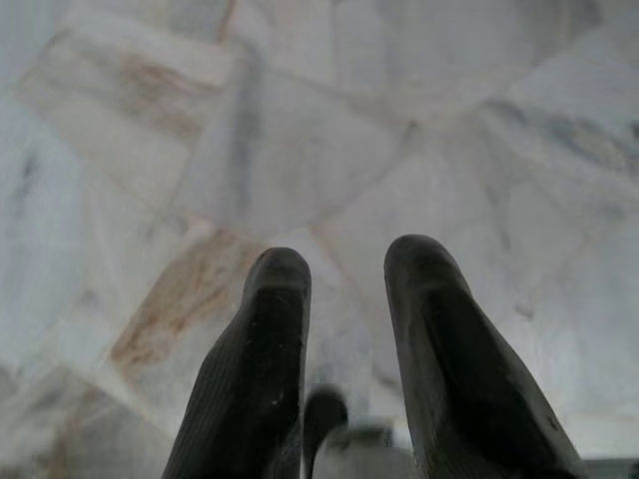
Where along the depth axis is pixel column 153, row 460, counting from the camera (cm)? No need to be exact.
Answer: about 58 cm
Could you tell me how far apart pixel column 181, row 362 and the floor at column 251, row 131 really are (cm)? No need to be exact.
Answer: about 39 cm
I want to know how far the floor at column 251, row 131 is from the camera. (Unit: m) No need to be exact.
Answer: about 0.69 m
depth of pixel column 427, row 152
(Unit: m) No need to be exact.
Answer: about 0.71 m
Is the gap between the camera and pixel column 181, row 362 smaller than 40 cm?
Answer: no
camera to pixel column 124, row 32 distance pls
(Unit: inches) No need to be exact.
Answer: about 31 in
